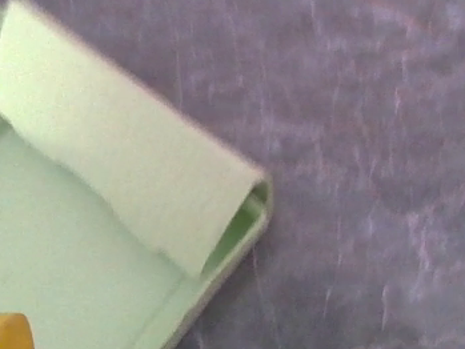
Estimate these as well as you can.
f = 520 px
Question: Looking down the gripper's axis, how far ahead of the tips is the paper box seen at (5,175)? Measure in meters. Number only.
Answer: 0.093

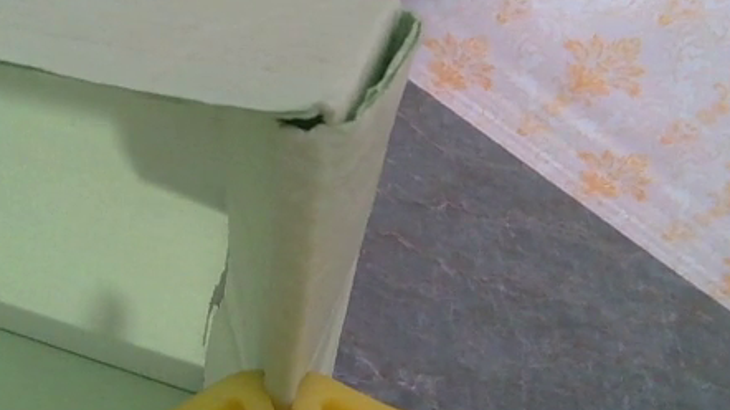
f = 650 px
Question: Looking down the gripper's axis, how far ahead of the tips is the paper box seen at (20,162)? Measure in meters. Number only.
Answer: 0.054

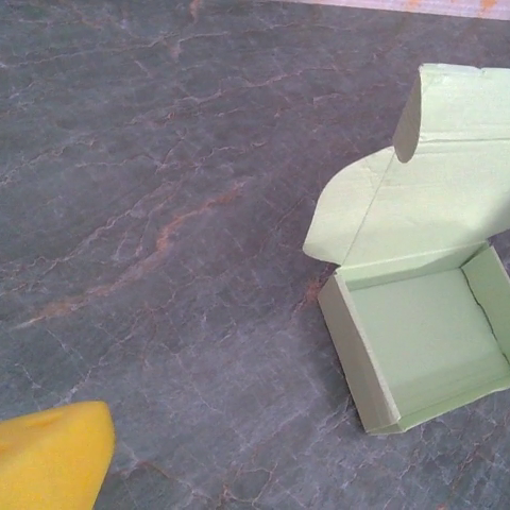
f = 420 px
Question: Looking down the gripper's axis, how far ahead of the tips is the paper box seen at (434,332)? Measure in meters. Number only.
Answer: 0.204

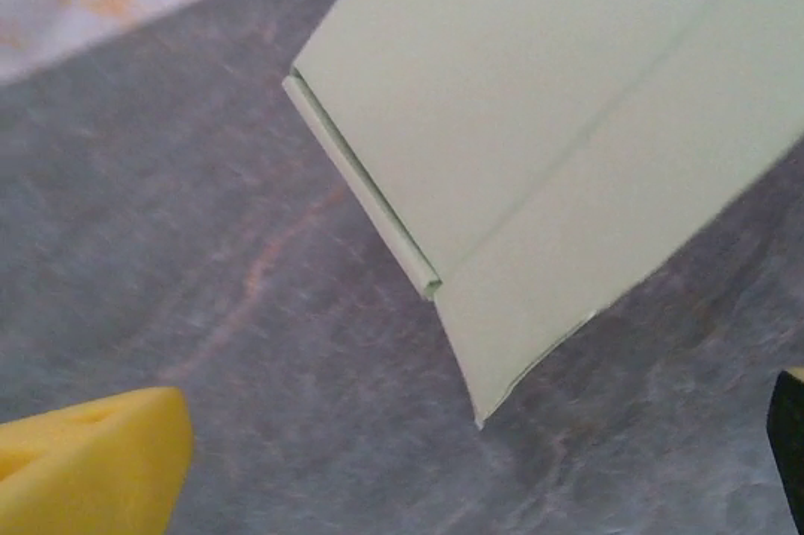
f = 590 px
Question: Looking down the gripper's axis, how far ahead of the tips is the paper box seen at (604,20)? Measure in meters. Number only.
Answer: 0.075

